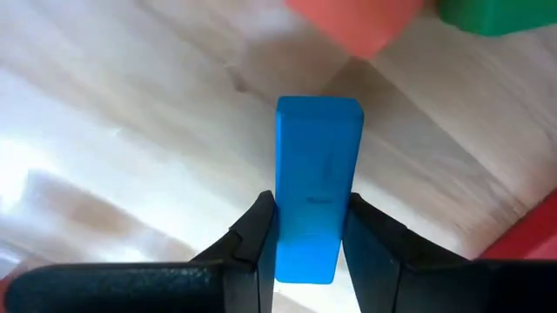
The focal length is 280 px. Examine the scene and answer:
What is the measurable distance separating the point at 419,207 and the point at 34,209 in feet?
0.66

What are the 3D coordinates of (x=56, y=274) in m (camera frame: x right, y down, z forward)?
(-0.028, 0.014, 0.035)

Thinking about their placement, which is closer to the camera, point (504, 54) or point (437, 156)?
point (504, 54)

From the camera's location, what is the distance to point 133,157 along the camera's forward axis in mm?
128

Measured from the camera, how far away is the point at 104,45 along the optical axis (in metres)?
0.10

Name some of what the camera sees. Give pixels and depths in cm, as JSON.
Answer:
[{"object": "red block", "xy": [352, 22], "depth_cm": 6.7}, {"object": "long blue rectangular toy block", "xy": [318, 186], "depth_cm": 8.8}]

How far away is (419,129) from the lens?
4.28 inches

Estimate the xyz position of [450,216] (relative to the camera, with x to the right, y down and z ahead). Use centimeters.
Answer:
(7.9, 2.7, 13.1)

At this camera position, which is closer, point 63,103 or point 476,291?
point 476,291

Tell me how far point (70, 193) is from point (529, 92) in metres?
0.20

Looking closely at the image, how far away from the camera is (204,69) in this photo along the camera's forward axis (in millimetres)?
103

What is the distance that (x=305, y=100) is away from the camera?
0.09 metres

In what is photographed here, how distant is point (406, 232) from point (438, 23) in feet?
0.22

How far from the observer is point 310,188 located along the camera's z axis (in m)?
0.09

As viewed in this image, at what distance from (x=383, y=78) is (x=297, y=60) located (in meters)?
0.03

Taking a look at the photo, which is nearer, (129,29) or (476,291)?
(476,291)

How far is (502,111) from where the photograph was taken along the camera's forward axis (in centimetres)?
10.2

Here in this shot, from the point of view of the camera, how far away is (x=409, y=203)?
0.13 meters
